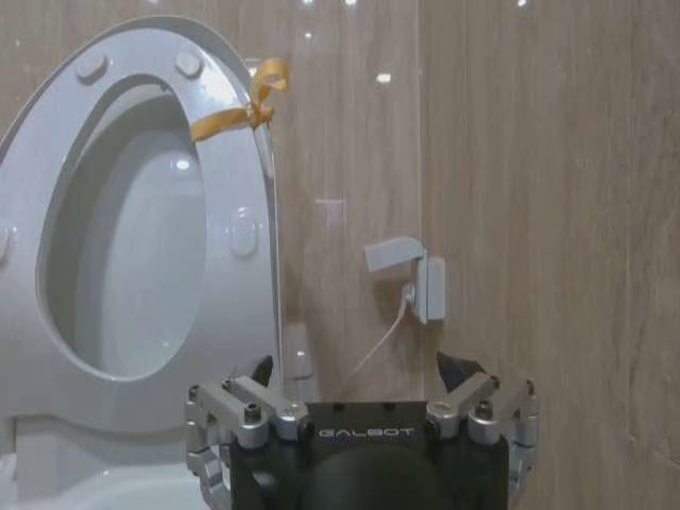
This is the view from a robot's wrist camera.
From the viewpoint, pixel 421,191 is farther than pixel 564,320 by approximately thirty-seven centimetres.
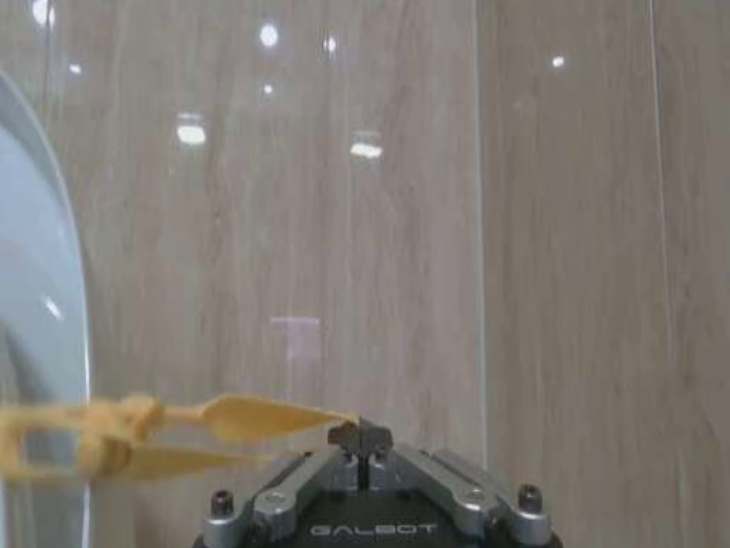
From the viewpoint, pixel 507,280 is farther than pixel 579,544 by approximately nine centimetres.
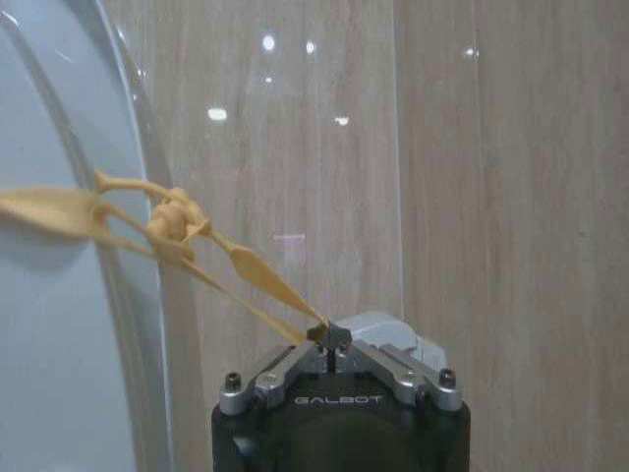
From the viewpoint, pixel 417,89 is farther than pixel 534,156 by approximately twenty-six centimetres.
